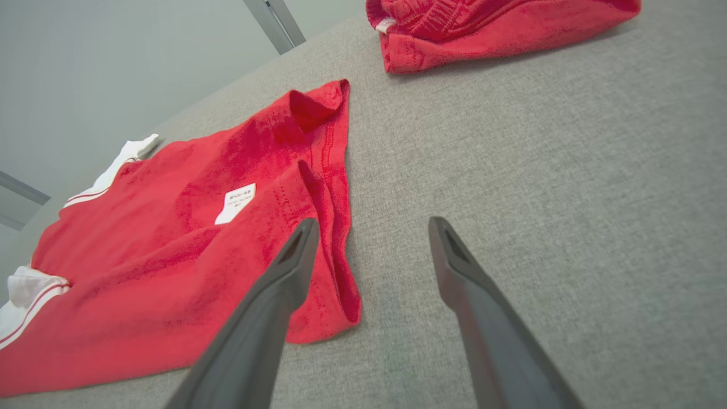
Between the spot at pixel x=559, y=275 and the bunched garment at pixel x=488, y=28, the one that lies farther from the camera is the bunched garment at pixel x=488, y=28.
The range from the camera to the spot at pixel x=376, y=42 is 0.257 m.
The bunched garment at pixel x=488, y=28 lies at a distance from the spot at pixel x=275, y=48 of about 0.585 m.
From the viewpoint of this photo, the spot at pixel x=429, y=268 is 0.129 m away.
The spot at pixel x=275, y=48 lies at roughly 0.629 m from the camera.
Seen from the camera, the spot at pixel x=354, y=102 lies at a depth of 0.214 m.
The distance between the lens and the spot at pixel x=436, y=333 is 0.118 m.
